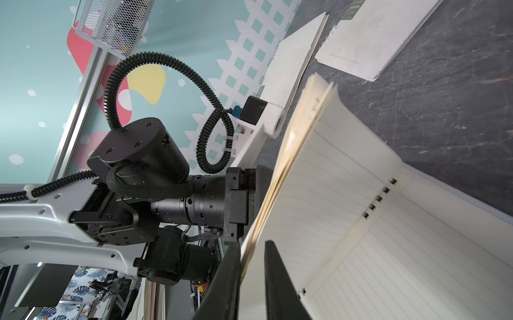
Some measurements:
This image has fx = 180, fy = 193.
Q: How close are the fingertips to the notebook @ <364, 42>, distance-wise? Give it in inches. Round it.
A: Roughly 11 in
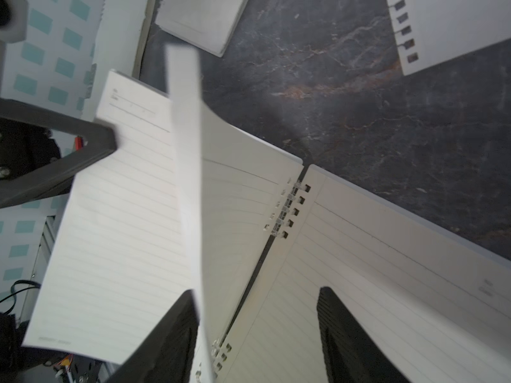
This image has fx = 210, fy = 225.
Q: How close are the fingertips to the lined page @ <116, 278>, distance-wise? Give it in inches. Round it.
A: Roughly 6 in
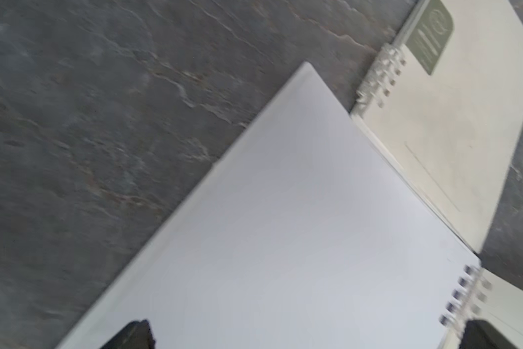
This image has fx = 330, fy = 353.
Q: How close are the fingertips to the labelled notebook @ <446, 89>, distance-wise? Give it in inches. Round it.
A: Roughly 9 in
